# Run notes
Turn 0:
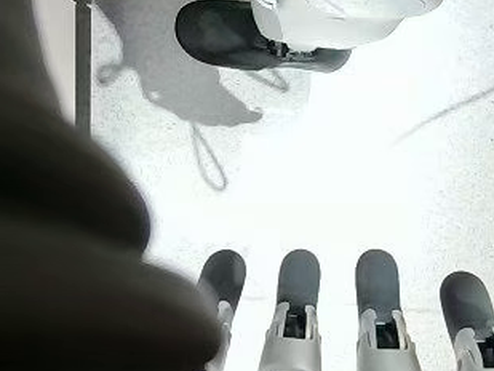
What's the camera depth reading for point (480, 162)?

19.7 in.

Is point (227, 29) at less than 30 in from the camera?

Yes.

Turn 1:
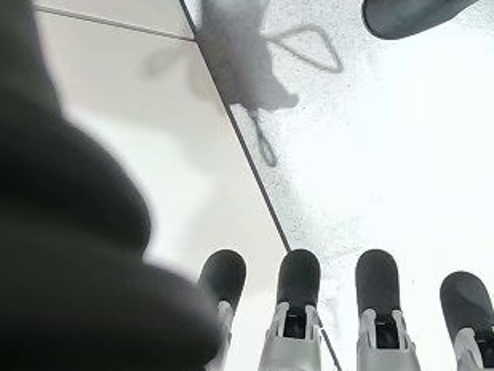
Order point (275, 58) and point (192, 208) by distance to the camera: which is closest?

Point (192, 208).

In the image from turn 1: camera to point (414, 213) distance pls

20.8 in.

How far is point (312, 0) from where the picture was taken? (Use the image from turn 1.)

20.4 in.

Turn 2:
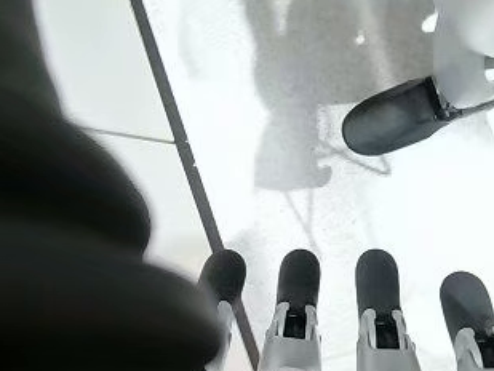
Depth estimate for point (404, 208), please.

19.5 in.

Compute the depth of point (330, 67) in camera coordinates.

20.7 in.

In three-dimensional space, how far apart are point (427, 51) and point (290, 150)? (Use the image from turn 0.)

6.8 in.

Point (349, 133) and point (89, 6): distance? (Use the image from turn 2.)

10.3 in.

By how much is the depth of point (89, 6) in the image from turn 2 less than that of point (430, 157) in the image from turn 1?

3.3 in.

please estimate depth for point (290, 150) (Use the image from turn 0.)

19.9 in.

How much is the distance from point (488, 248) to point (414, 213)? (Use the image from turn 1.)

3.7 in.

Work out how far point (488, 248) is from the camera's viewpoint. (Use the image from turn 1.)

20.3 in.

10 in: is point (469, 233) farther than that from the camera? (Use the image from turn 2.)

Yes.

